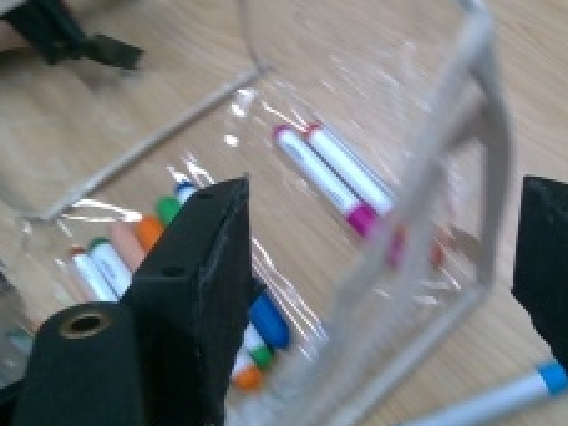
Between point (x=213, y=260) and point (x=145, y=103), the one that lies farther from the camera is point (x=145, y=103).
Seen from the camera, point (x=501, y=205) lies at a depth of 24 cm.
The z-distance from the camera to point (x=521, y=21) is 42 cm.
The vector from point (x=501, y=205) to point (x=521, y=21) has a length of 26 cm.
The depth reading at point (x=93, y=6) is 50 cm.
